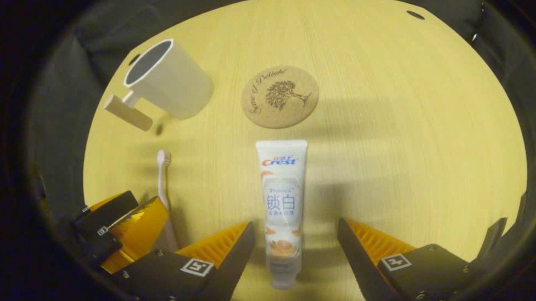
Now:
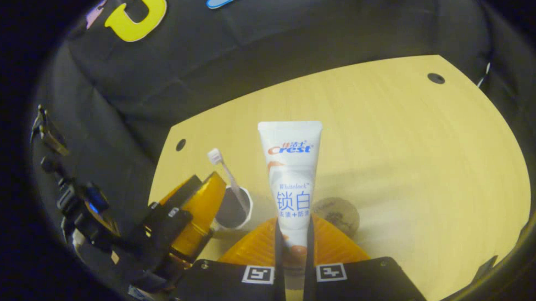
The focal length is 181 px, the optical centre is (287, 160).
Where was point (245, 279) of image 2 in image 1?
on the gripper
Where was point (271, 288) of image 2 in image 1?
on the gripper
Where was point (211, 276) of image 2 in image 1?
on the gripper
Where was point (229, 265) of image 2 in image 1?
on the gripper
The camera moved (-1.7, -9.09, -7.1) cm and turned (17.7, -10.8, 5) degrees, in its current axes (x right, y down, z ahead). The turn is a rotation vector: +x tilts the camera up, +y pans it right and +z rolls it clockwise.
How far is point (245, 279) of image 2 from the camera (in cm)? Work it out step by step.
In image 1: it moves with the camera, so can't triangulate
Estimated depth ≈ 6.3 cm
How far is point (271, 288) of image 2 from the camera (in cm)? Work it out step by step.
In image 1: it moves with the camera, so can't triangulate
Estimated depth ≈ 5.8 cm
